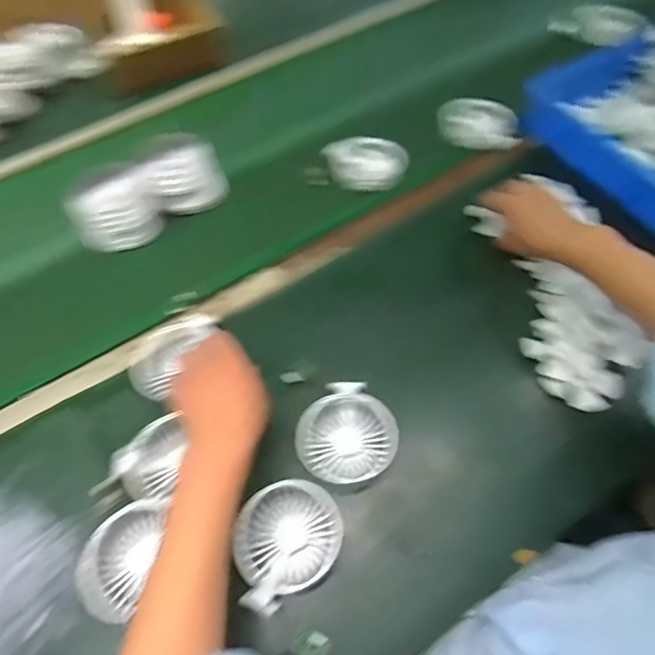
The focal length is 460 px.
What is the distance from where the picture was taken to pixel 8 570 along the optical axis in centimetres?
42.8

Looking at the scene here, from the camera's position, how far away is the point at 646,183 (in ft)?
1.894

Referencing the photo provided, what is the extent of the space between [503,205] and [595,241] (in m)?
0.122

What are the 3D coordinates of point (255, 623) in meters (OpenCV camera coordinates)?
(-0.064, 0.261, 0.402)

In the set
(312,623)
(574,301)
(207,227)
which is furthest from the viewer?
(207,227)

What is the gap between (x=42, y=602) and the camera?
1.381 feet

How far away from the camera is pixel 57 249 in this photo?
0.722 metres

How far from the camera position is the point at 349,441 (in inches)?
18.80

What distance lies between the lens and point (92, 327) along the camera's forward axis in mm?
758

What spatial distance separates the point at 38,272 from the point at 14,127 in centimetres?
27.7

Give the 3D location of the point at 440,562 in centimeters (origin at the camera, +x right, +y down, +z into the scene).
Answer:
(10.5, 21.8, 42.2)

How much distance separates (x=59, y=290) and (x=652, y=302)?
0.813 meters

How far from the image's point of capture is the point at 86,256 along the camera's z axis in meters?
0.732

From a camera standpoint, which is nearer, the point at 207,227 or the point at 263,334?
the point at 263,334

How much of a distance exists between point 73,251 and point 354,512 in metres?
0.596

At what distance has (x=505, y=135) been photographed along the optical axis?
0.669 m

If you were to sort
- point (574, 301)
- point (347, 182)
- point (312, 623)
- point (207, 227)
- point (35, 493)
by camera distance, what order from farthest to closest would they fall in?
point (207, 227) > point (347, 182) > point (574, 301) > point (35, 493) > point (312, 623)

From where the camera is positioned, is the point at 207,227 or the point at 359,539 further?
the point at 207,227

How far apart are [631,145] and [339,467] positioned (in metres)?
0.710

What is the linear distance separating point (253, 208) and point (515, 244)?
0.392m

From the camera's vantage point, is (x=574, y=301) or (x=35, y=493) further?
(x=574, y=301)

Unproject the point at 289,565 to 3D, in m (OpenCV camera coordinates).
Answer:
(-0.035, 0.220, 0.422)

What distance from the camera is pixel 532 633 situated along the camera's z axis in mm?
290
